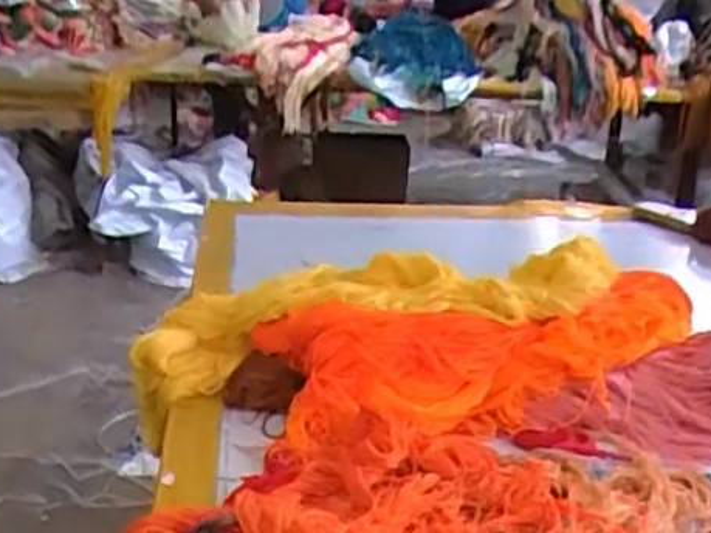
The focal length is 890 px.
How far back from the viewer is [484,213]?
4.812 ft

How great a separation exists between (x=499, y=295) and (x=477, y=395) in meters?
0.094

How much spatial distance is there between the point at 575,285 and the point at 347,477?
296 mm

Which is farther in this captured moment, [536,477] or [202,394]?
[202,394]

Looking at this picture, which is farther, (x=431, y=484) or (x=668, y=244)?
(x=668, y=244)

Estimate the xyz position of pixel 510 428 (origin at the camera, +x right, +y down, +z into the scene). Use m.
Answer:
(0.132, 0.138, 0.757)

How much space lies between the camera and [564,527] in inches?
22.15

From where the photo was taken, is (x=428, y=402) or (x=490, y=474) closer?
(x=490, y=474)

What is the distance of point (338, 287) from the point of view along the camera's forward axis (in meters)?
0.841

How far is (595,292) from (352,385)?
0.242 m

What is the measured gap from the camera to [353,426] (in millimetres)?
726

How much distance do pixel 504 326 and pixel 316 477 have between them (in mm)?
231

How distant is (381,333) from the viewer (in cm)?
76.4

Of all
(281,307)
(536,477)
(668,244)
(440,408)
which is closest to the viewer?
(536,477)

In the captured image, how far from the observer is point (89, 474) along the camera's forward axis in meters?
1.994

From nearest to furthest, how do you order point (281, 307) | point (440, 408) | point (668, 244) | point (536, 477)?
point (536, 477)
point (440, 408)
point (281, 307)
point (668, 244)

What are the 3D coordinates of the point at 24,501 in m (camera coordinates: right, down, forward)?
(-0.671, 0.475, 1.799)

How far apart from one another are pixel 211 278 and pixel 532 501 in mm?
758

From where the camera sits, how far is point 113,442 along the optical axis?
2103mm

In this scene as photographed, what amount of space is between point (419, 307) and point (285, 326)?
0.399 feet

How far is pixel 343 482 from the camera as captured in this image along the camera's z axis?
0.651 metres

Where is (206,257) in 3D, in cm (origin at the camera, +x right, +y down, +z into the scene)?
(-21.4, -1.2, 128.1)

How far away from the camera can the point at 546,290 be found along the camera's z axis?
0.804 m
